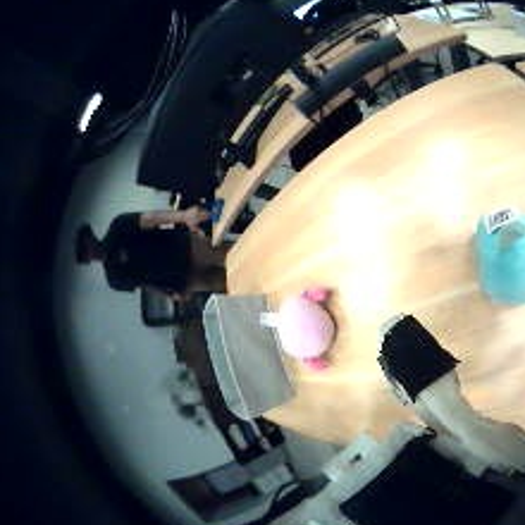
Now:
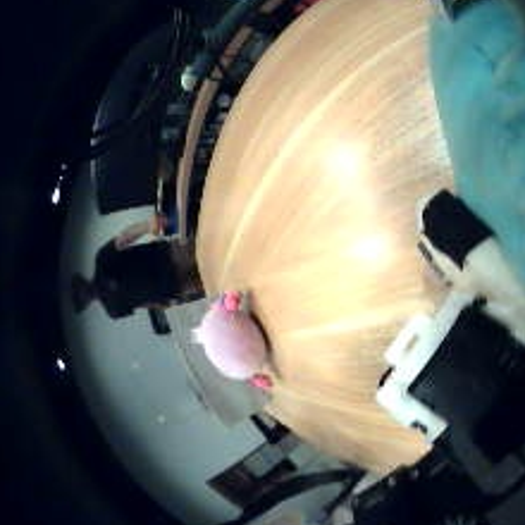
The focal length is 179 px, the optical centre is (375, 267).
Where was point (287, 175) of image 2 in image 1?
[396, 225]
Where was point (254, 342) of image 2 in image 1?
[325, 329]
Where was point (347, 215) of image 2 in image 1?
[432, 251]
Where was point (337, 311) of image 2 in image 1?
[417, 296]
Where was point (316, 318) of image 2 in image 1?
[399, 302]
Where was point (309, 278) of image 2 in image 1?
[401, 278]
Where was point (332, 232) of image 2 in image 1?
[423, 257]
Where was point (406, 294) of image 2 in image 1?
[455, 285]
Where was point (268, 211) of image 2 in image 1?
[374, 240]
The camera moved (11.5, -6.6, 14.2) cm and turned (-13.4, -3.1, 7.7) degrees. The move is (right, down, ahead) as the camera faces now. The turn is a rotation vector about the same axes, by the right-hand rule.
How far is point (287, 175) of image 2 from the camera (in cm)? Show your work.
Match in image 1: (396, 225)
Lens distortion: too large to triangulate
Estimated depth ≈ 13.7 cm
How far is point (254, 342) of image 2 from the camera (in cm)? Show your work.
Match in image 1: (325, 329)
Lens distortion: too large to triangulate
Estimated depth ≈ 21.4 cm
